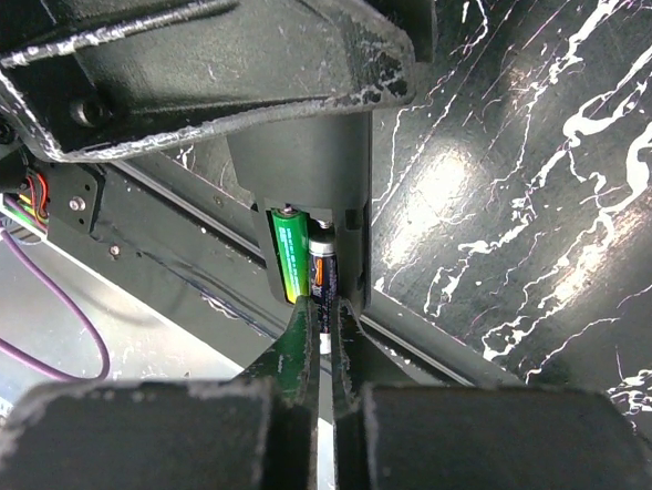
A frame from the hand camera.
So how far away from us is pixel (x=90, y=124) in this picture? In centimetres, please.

10.0 centimetres

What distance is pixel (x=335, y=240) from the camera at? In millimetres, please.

129 millimetres

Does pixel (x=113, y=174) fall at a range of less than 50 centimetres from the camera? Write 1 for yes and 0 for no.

1

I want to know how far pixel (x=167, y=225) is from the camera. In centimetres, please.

39.9 centimetres

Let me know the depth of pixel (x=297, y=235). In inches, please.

5.2 inches

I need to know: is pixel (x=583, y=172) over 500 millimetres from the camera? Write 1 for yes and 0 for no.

0

